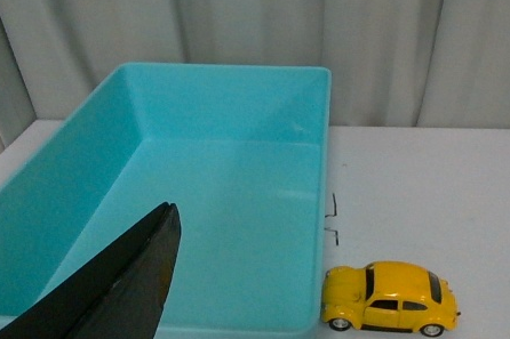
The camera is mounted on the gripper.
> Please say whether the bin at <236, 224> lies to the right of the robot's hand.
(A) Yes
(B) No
B
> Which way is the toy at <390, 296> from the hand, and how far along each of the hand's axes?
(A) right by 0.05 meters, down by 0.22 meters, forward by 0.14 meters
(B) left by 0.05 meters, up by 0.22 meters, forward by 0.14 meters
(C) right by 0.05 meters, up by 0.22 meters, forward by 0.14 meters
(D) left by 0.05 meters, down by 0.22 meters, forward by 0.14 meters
A
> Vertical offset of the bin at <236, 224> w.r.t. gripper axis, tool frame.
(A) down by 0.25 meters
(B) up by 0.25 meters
A
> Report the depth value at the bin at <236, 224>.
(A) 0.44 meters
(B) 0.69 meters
A
